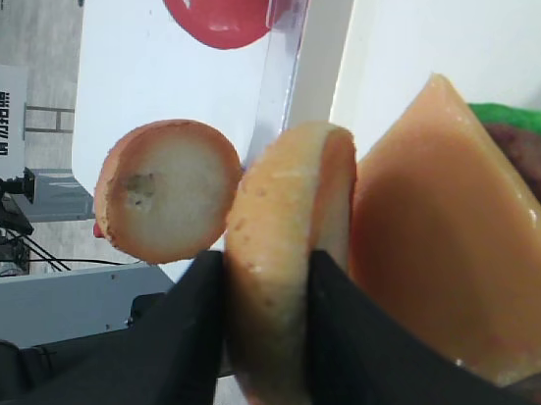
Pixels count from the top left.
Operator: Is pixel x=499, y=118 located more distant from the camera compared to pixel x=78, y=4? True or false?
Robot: false
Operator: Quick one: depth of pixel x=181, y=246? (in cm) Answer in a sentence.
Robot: Relative to the camera, pixel x=181, y=246 sits at a depth of 31.2 cm.
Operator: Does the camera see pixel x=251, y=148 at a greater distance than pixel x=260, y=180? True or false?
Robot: true
